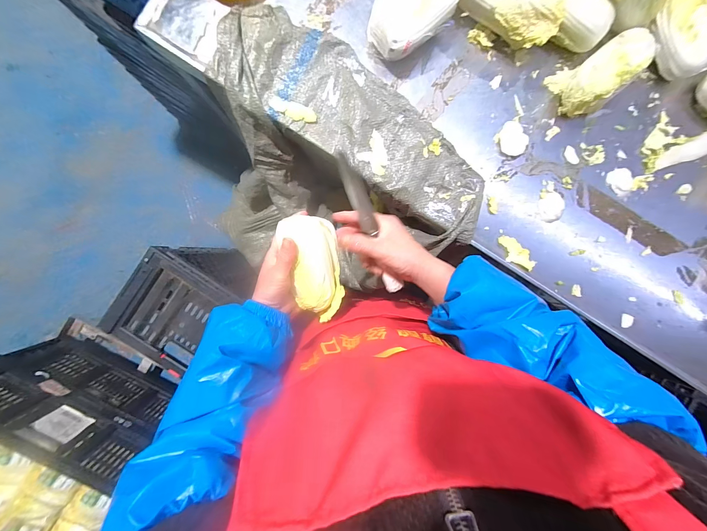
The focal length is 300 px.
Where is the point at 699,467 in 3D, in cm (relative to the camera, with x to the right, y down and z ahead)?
(22.2, 12.9, 19.2)

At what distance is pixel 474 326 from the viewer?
1.088ft

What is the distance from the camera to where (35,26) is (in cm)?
100.5

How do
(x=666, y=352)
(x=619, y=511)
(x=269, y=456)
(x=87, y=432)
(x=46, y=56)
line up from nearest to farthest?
(x=619, y=511) < (x=269, y=456) < (x=666, y=352) < (x=87, y=432) < (x=46, y=56)

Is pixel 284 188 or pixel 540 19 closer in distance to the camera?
pixel 540 19

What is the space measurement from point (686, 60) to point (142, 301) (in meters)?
1.064

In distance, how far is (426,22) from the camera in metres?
0.420

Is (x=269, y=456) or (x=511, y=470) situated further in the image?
(x=269, y=456)

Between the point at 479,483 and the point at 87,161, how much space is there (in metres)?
1.533

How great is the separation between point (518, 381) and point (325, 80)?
47.5 cm

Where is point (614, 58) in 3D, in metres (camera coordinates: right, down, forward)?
(0.372, -0.295, 0.427)

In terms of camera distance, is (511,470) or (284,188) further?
(284,188)

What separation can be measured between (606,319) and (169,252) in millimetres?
883

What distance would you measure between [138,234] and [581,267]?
4.606ft

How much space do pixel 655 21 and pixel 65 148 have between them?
1.665 meters

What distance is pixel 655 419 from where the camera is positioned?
234 mm

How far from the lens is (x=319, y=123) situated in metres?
0.469

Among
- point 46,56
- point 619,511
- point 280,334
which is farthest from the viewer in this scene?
point 46,56

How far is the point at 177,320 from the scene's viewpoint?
27.02 inches

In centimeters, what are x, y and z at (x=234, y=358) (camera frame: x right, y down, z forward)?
(-13.2, 10.4, 33.4)

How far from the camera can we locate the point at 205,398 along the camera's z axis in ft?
1.064

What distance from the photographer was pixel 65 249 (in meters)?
1.167

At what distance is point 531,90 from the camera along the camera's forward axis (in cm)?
48.6
